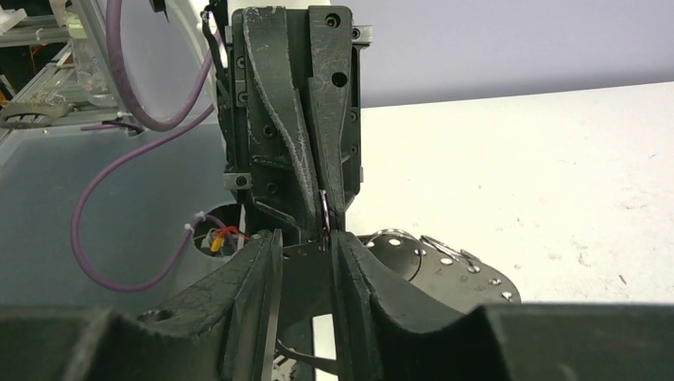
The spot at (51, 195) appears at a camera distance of 23.5 inches.
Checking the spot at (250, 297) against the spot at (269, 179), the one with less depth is the spot at (250, 297).
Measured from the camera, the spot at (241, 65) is 8.2 inches away.
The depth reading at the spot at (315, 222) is 6.0 inches.
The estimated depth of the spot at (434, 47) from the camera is 27.4 inches.
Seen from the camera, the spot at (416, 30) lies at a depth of 26.4 inches.
